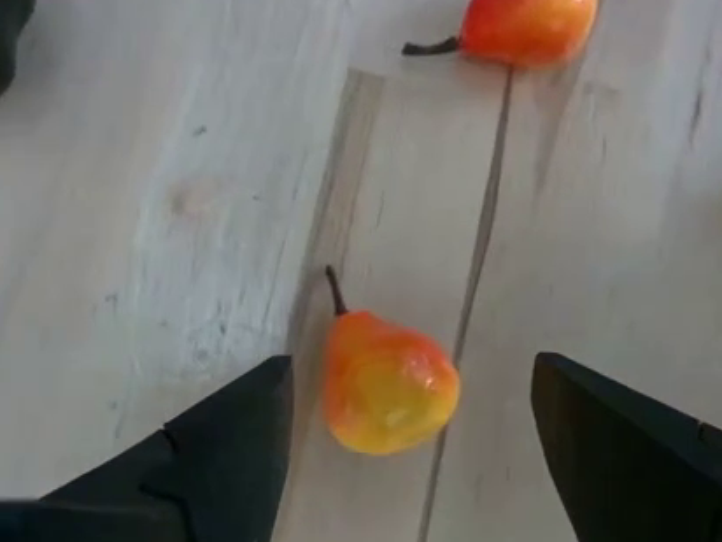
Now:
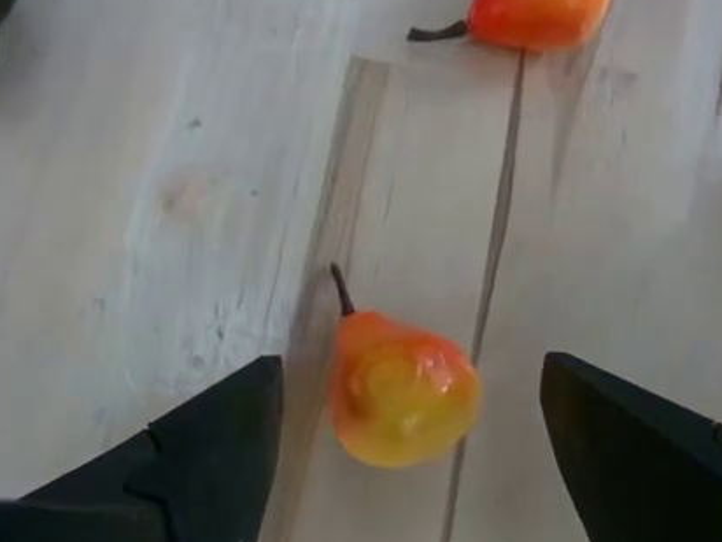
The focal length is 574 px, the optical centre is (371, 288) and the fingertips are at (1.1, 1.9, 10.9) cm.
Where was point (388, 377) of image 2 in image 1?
[376, 375]
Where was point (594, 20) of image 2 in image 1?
[579, 40]
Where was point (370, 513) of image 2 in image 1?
[357, 495]
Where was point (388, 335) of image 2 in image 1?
[377, 336]
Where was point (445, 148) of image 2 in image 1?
[436, 157]
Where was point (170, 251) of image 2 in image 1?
[178, 251]
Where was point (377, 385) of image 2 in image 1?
[366, 382]
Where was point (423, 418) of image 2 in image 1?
[407, 412]
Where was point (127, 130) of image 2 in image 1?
[137, 136]
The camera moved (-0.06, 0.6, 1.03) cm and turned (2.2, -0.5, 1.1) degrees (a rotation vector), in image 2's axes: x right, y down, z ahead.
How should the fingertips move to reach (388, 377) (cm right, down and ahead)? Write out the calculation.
In image 1: (376, 375)
Lens distortion: small
Without the rotation = (376, 375) rotated by (-2.2, 0.5, -1.1) degrees = (383, 398)
Shift in y = 398 - 377 = 21 px
Pixels from centre = 398 - 288 = 110 px
Depth = (focal length · move down - pixels from centre · move ahead) / shift = (574 · 0.6 - 110 · 1.03) / 21 = (344.4 - 113.3) / 21 = 231.1 / 21 = 11.0 cm
Right of the camera = (x - centre x) · depth / focal length = (388 - 371) · 11.0 / 574 = 0.3 cm
Down from the camera = (y - centre y) · depth / focal length = (377 - 288) · 11.0 / 574 = 1.7 cm
From the fingertips = (right, down, depth) - fingertips = (0.3, 1.7, 11.0) - (1.1, 1.9, 10.9) = (-0.8, -0.2, 0.1) cm
Is that point where the fingertips would close? yes
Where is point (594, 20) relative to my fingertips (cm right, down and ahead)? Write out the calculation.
In image 1: (579, 40)
Lens distortion: small
Without the rotation = (579, 40) rotated by (-2.2, 0.5, -1.1) degrees = (577, 61)
Shift in y = 61 - 20 = 41 px
Pixels from centre = 61 - 288 = -227 px
Depth = (focal length · move down - pixels from centre · move ahead) / shift = (574 · 0.6 - (-227) · 1.03) / 41 = (344.4 - (-233.81)) / 41 = 578.21 / 41 = 14.1 cm
Right of the camera = (x - centre x) · depth / focal length = (594 - 371) · 14.1 / 574 = 5.5 cm
Down from the camera = (y - centre y) · depth / focal length = (20 - 288) · 14.1 / 574 = -6.6 cm
From the fingertips = (right, down, depth) - fingertips = (5.5, -6.6, 14.1) - (1.1, 1.9, 10.9) = (4.4, -8.5, 3.2) cm
Is that point where the fingertips would close? no
